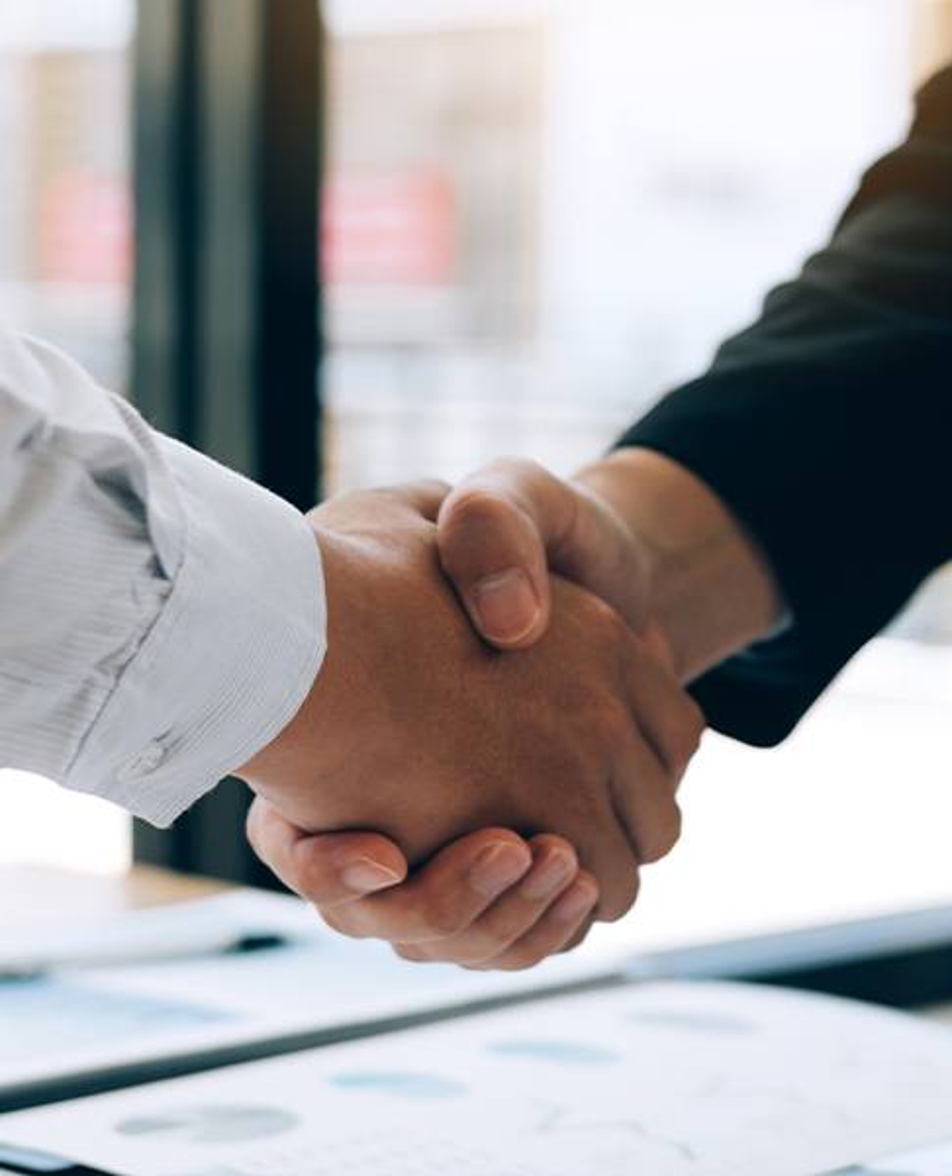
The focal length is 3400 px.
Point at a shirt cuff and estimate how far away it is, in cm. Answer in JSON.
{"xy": [212, 649], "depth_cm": 94.9}
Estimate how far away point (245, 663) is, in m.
0.96
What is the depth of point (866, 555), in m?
1.25
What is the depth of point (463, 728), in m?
1.08
